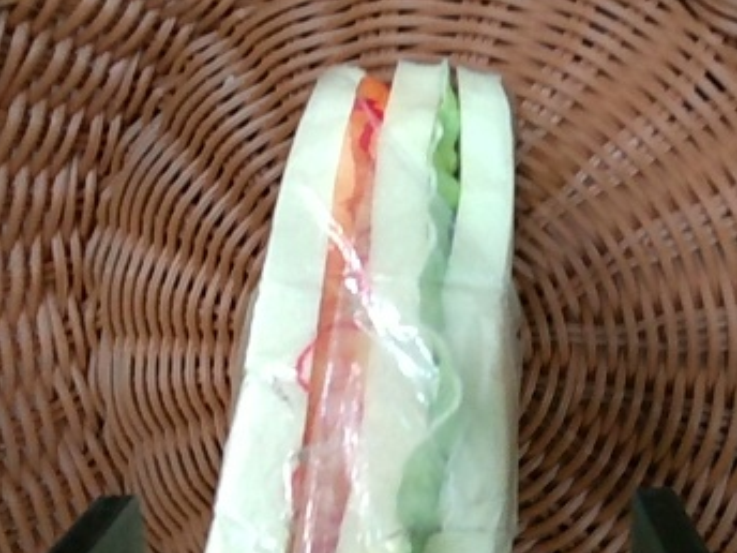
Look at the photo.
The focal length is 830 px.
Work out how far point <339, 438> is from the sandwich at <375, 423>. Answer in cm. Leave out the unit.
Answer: 0.7
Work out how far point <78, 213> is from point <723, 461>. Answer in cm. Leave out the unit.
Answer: 19.9
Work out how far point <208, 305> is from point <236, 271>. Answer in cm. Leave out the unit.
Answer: 1.4
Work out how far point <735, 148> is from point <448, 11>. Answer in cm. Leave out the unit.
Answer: 8.2
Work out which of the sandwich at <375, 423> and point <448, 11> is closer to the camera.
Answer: sandwich at <375, 423>
